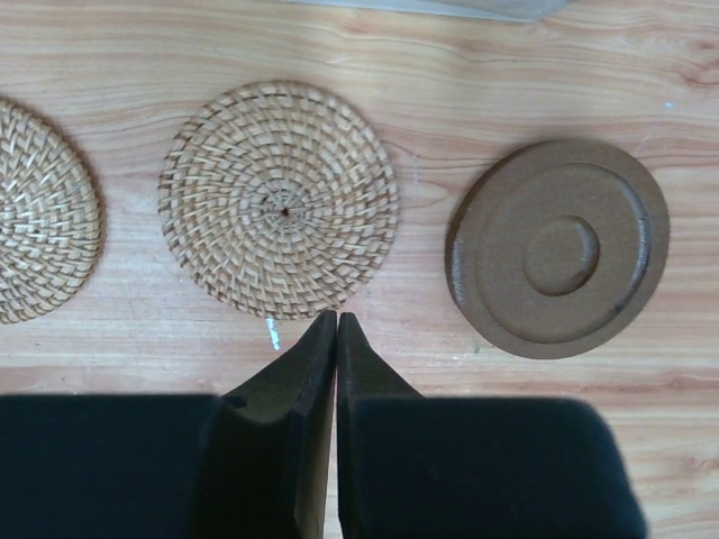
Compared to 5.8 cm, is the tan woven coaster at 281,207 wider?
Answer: Yes.
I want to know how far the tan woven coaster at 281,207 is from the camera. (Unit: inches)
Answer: 7.8 in.
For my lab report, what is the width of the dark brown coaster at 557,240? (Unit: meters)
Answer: 0.108 m.
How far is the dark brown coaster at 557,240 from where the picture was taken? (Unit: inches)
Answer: 8.4 in.
